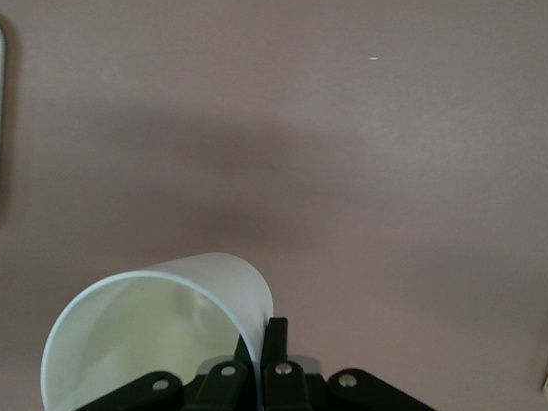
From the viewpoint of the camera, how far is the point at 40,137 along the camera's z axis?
381 mm

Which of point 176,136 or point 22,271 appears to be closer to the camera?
point 176,136

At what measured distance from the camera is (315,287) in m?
0.37

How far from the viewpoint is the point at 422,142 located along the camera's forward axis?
1.100 feet

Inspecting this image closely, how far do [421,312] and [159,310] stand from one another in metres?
0.26

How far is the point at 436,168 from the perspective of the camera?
0.34m

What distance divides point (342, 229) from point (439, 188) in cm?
9.4

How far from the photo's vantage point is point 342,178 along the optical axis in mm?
350

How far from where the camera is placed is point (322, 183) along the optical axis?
1.159 feet

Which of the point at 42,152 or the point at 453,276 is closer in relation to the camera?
the point at 453,276

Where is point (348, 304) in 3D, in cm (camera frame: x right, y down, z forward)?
(7.2, 9.5, 37.0)

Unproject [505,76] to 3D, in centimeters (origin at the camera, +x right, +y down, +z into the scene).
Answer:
(19.7, -11.0, 31.7)

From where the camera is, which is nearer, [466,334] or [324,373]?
[466,334]

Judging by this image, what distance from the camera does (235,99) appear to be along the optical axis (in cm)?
35.0

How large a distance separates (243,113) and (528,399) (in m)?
0.39

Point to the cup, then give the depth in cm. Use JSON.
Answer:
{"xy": [147, 340], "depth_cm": 19.4}

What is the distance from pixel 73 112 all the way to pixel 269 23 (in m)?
0.20

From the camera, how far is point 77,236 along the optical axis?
1.294 ft
